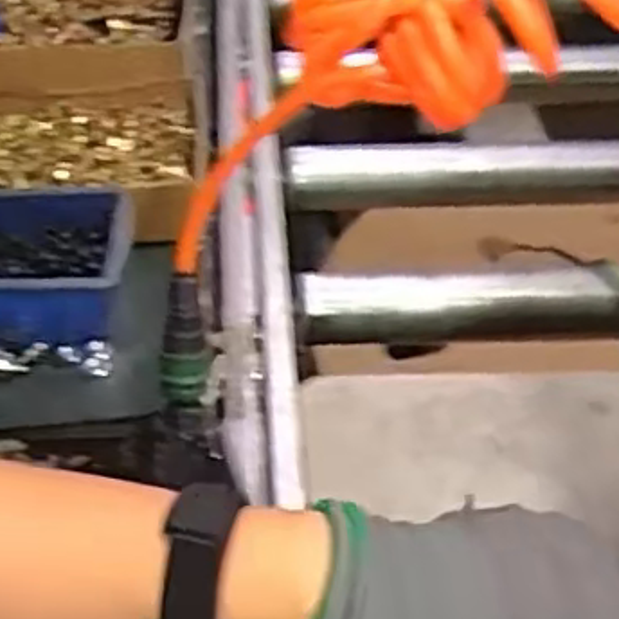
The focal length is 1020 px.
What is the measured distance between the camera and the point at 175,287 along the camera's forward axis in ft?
1.55

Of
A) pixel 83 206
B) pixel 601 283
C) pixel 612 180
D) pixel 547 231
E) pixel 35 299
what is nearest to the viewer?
pixel 35 299

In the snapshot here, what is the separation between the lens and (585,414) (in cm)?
57.9

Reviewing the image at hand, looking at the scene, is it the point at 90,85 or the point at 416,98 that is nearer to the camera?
the point at 416,98

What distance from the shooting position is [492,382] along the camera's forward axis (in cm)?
59.3

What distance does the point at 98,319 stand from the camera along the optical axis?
0.54 metres

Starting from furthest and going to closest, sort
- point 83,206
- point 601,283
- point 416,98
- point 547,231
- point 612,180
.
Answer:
point 547,231, point 612,180, point 601,283, point 83,206, point 416,98

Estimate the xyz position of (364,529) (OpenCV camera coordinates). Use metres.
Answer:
(0.019, 0.079, 0.370)

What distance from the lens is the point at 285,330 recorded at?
638 mm

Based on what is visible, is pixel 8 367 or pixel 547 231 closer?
pixel 8 367

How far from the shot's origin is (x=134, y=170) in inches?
25.94

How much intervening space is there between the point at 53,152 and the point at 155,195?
0.11 meters

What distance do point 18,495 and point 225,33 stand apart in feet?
1.99

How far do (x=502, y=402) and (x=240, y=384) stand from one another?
0.15 metres

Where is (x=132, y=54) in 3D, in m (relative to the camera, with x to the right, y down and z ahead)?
(-0.119, -0.171, 0.678)

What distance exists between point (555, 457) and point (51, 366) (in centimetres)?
27.9

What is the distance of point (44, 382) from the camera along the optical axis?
55.9cm

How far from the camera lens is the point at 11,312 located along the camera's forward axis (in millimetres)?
535

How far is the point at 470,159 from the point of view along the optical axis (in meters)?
0.80

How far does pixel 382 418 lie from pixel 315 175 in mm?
267

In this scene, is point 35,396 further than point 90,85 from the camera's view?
No

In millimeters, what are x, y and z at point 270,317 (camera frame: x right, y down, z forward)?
(-24, 5, 639)

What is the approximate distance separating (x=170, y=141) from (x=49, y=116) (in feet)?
0.30
